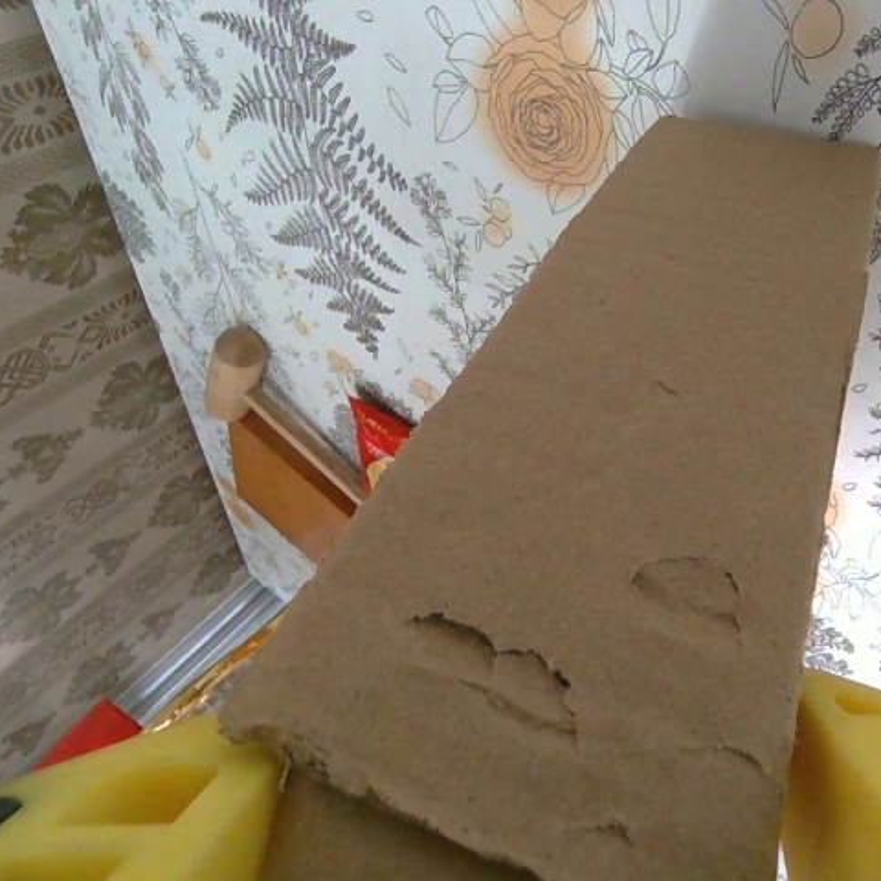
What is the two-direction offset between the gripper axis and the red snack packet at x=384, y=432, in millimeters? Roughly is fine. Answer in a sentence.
The in-plane displacement from the gripper axis to the red snack packet at x=384, y=432 amounts to 78 mm left and 72 mm down.
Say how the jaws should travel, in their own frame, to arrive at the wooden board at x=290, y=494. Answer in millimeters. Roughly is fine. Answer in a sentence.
Using the gripper's own axes, the move from the fingertips to the wooden board at x=290, y=494 is 165 mm left, 157 mm down and 338 mm forward.
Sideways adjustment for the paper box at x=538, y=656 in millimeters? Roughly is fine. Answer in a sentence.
Compared with the fingertips, the paper box at x=538, y=656 sits off to the side by 2 mm left.
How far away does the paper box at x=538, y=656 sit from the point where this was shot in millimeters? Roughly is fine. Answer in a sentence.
Seen from the camera, the paper box at x=538, y=656 lies at a depth of 74 mm.
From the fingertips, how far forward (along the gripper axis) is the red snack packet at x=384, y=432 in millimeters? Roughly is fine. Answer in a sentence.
For the fingertips to be even with the red snack packet at x=384, y=432, the arm must advance 249 mm.
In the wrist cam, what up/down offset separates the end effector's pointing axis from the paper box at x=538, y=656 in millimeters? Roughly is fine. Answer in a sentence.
In tool coordinates, the vertical delta from the gripper's pointing axis to the paper box at x=538, y=656 is 20 mm up.
